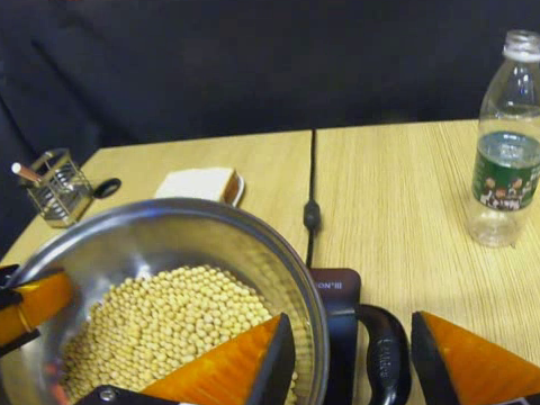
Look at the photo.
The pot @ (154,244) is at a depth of 11.0 inches.
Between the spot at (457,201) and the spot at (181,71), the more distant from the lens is the spot at (181,71).
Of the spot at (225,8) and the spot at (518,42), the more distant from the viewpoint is the spot at (225,8).
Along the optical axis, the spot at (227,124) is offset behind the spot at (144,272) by 16.7 inches.
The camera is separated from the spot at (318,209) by 16.7 inches.
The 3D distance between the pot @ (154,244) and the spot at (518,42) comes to 12.7 inches.
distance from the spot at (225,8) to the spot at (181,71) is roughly 6.2 inches
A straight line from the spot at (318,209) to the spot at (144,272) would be 8.6 inches long.
